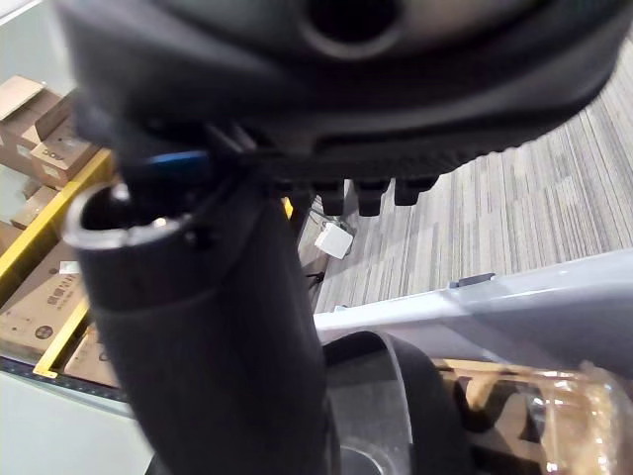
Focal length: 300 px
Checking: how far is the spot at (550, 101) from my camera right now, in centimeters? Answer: 5.2cm
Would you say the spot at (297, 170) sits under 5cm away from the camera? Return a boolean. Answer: false
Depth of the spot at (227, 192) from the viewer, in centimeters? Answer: 5.3cm
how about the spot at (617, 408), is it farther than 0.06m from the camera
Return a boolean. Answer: true
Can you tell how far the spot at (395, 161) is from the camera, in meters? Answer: 0.064m
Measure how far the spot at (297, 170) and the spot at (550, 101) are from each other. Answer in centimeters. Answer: 4.7cm
